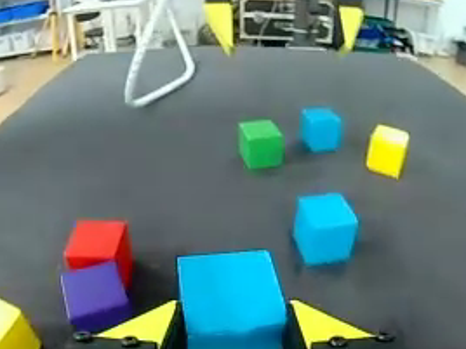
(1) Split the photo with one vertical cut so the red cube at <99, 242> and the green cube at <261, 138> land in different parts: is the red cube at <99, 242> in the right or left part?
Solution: left
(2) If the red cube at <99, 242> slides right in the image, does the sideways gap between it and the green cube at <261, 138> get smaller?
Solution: yes
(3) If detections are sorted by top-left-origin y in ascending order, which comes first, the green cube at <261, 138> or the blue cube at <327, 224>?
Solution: the green cube
